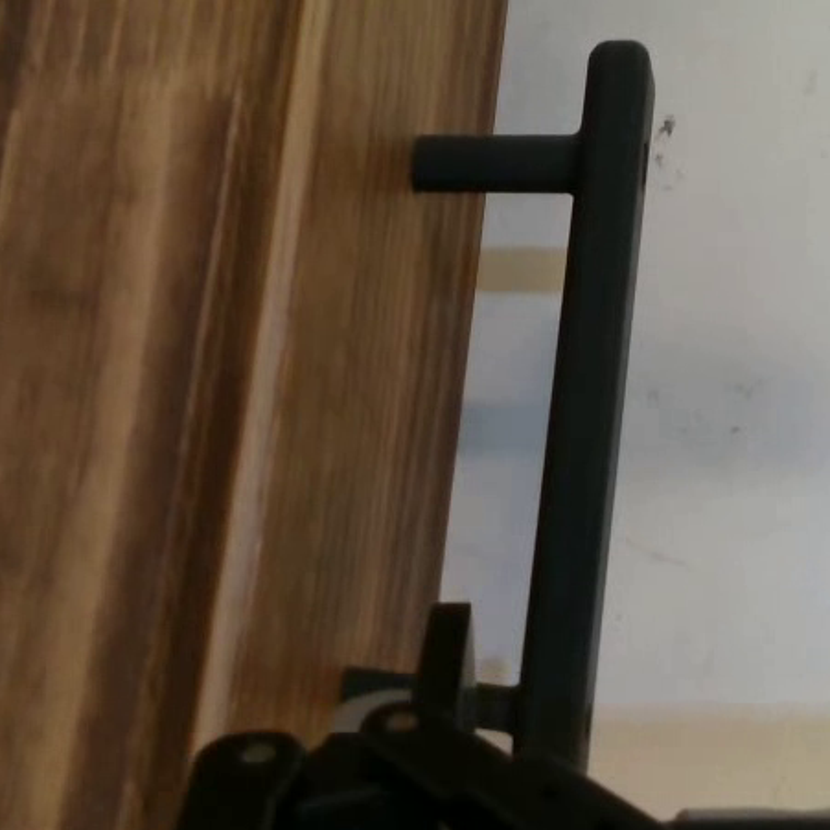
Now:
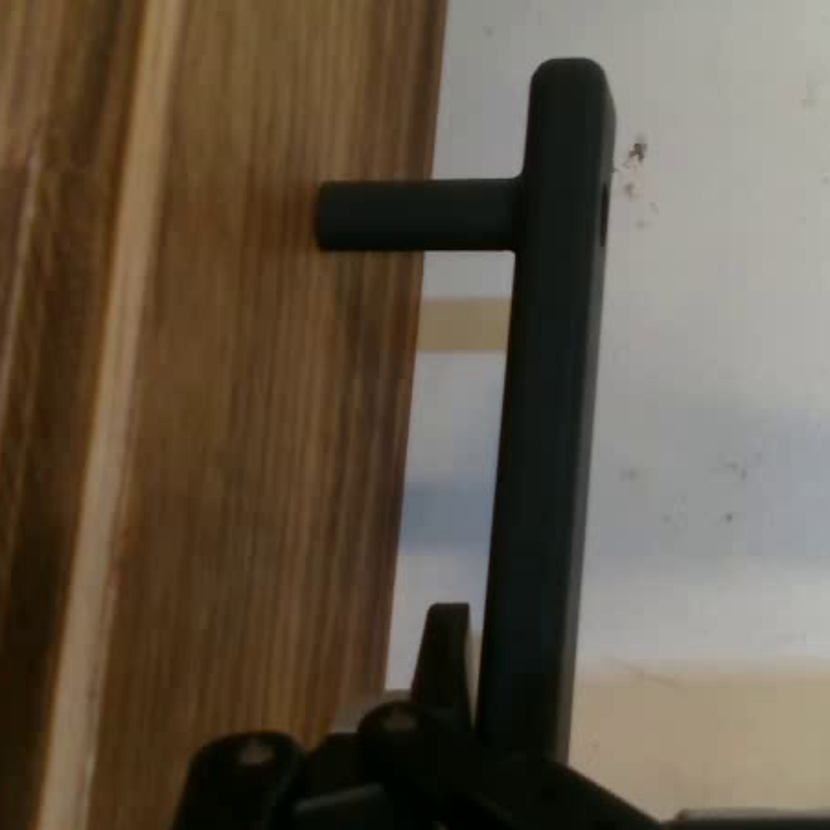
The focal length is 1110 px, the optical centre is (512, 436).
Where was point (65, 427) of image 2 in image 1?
[249, 294]
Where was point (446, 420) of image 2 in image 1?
[500, 348]
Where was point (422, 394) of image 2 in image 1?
[480, 327]
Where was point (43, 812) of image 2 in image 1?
[227, 574]
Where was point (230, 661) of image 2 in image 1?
[344, 501]
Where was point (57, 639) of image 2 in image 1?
[240, 449]
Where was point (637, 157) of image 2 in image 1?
[666, 132]
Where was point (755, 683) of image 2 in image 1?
[752, 563]
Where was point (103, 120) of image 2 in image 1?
[281, 69]
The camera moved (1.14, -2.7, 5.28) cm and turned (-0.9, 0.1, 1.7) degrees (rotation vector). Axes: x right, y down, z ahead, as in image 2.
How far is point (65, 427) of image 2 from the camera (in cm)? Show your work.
Same point in image 1: (249, 294)
Lens distortion: small
Corrected for the turn = (249, 294) rotated by (0.9, -0.1, -1.7) degrees = (242, 284)
Parallax in x = 242 - 65 = 177 px
Pixels from centre = 242 - 512 = -270 px
Depth = (focal length * move right - pixels from centre * move ahead) / parallax = (1110 * 1.14 - (-270) * 5.28) / 177 = (1265.4 - (-1425.6)) / 177 = 2691 / 177 = 15.2 cm
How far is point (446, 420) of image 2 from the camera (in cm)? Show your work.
Same point in image 1: (500, 348)
Lens distortion: small
Corrected for the turn = (500, 348) rotated by (0.9, -0.1, -1.7) degrees = (495, 331)
Parallax in y = 331 - 420 = -89 px
Pixels from centre = 331 - 436 = -105 px
Depth = (focal length * move down - pixels from centre * move ahead) / parallax = (1110 * (-2.7) - (-105) * 5.28) / (-89) = (-2997 - (-554.4)) / (-89) = -2442.6 / (-89) = 27.4 cm
